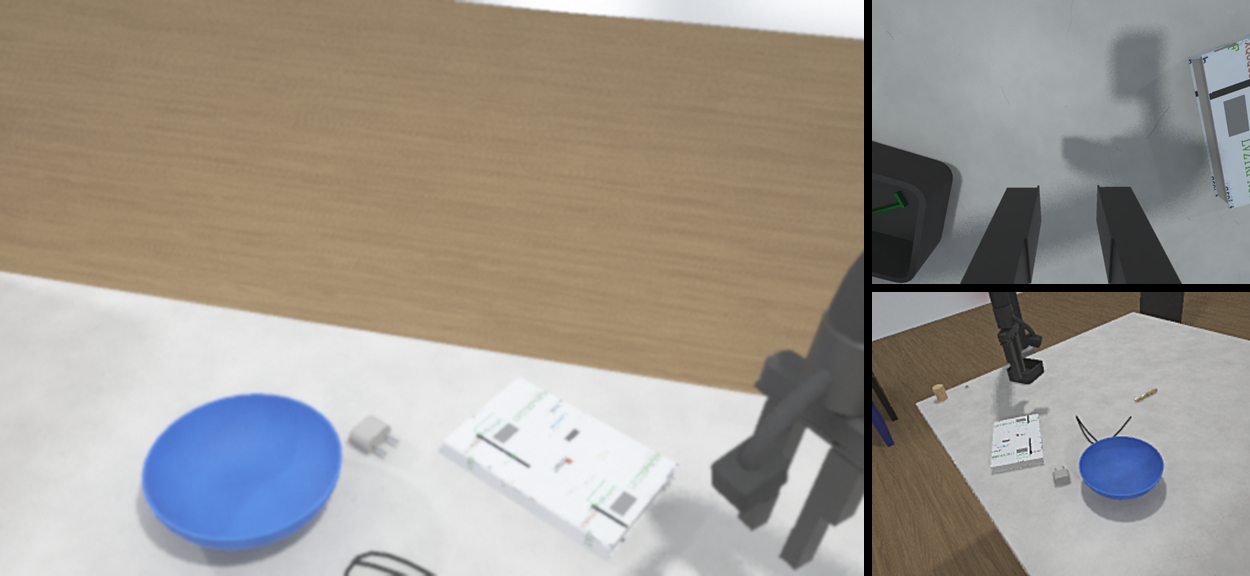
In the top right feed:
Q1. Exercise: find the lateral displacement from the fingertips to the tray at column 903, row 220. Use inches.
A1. left 6.2

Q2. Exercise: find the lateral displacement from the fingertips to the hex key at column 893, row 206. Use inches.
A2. left 6.3

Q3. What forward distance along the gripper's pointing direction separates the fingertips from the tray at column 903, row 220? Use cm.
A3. 8.8

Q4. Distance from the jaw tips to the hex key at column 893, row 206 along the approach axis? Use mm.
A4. 84

